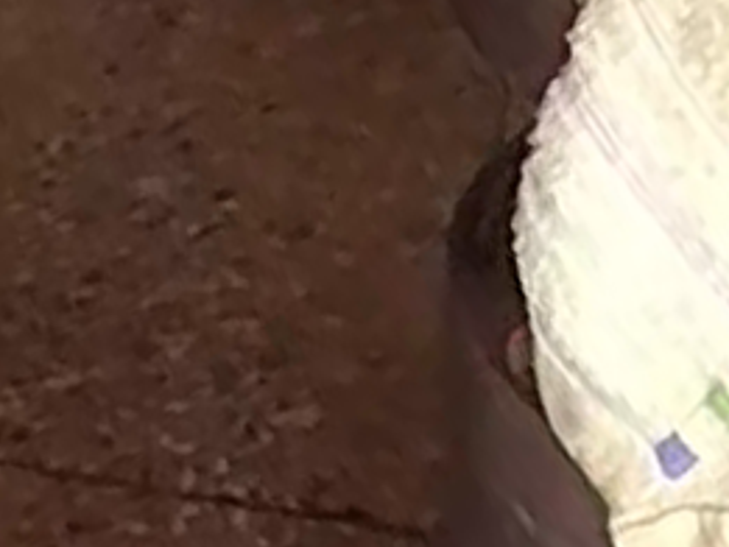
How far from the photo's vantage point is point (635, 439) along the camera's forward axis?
16.67 inches

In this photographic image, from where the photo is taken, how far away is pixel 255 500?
3.591 feet

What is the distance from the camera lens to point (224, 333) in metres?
1.187

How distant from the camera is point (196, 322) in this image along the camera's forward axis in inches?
47.06

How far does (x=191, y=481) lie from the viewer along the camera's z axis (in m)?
1.105

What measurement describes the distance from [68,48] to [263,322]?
34.6 cm

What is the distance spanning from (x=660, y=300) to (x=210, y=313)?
80.9cm

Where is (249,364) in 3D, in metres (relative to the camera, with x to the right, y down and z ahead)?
(-0.072, 0.057, 1.173)

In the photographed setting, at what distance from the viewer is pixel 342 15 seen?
1406 mm

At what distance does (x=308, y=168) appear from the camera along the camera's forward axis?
4.221 feet

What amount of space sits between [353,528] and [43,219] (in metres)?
0.336

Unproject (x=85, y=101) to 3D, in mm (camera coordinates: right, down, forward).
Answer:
(-207, -127, 1375)

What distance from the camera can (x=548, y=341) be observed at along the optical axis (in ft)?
1.381

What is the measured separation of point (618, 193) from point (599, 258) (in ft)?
0.052

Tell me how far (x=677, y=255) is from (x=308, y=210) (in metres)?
0.870

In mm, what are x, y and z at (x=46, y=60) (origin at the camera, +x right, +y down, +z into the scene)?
(-243, -163, 1412)

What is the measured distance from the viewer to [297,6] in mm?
1438
